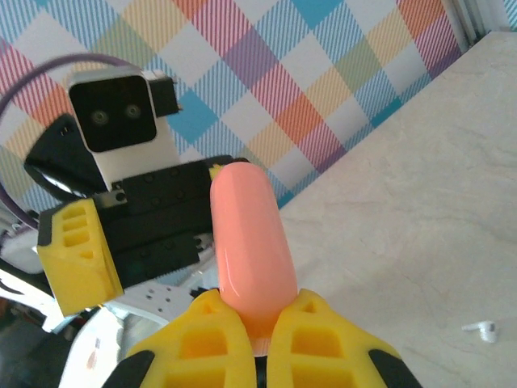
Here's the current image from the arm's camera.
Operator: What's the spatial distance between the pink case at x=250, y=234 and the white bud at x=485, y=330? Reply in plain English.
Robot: Going straight from the pink case to the white bud covers 395 millimetres.
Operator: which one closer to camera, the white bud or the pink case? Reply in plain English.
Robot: Looking at the white bud and the pink case, the camera sits closer to the pink case.
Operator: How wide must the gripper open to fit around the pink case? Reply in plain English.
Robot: The pink case measures 20 millimetres across.
